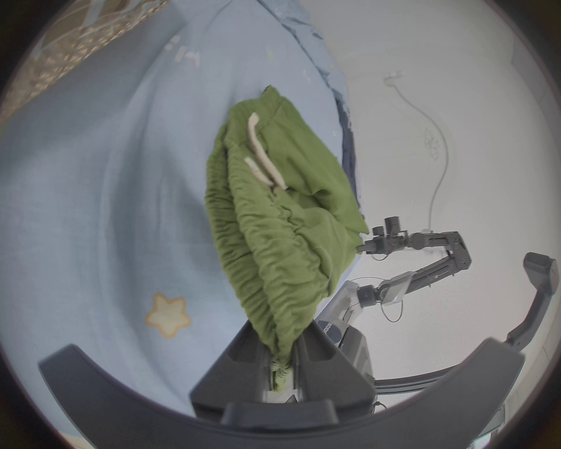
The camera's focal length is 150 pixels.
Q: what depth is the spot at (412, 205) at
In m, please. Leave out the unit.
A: 0.754
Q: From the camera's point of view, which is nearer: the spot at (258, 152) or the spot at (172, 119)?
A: spot at (172, 119)
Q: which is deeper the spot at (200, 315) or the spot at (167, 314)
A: spot at (200, 315)
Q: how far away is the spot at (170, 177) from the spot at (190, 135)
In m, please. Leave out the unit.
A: 0.044
